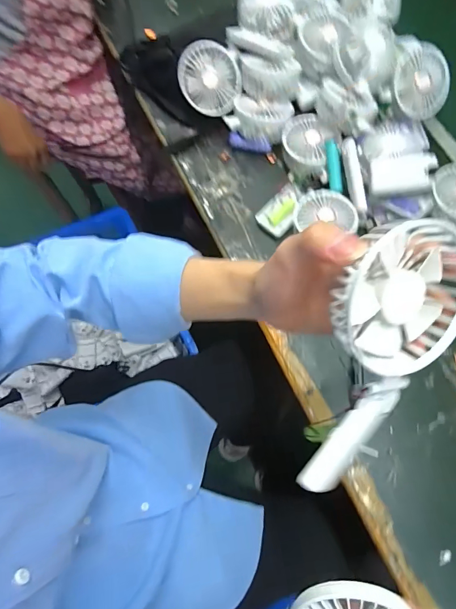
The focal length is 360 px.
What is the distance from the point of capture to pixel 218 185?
592mm

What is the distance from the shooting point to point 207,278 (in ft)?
0.975

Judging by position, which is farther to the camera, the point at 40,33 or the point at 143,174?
the point at 143,174

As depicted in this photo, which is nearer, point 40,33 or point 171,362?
point 171,362

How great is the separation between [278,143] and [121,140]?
1.402 ft

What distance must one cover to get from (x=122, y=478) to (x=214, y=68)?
0.596m

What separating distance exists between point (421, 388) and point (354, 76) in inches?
17.16

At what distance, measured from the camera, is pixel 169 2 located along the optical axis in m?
0.748

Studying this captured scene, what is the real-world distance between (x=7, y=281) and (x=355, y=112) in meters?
0.459

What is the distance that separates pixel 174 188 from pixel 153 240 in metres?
0.699

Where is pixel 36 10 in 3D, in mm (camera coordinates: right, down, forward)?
(-297, -462, 701)

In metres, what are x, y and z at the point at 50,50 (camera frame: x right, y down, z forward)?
(-0.307, -0.443, 0.768)

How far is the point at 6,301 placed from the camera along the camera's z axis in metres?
0.304

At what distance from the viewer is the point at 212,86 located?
0.603 m

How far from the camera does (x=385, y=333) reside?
21.1cm

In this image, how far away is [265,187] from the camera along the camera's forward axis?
57.4 centimetres

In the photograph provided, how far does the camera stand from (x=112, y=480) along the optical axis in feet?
1.465

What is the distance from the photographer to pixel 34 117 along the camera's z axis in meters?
0.811

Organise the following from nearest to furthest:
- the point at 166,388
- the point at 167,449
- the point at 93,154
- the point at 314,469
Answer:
1. the point at 314,469
2. the point at 167,449
3. the point at 166,388
4. the point at 93,154

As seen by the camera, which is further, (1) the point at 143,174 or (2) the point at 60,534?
(1) the point at 143,174

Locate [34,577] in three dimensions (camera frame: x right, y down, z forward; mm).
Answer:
(-139, 202, 259)

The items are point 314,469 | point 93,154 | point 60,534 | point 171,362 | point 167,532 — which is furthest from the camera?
point 93,154

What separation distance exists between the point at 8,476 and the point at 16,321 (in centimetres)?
12.3
